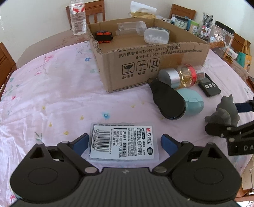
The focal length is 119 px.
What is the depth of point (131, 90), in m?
0.203
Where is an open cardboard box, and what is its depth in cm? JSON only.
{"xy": [152, 63], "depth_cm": 18.1}
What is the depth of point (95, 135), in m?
0.141
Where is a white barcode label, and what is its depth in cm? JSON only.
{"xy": [122, 143], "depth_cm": 13.7}
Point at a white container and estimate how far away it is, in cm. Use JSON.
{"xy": [156, 36], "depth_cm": 26.0}
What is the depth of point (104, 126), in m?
0.150
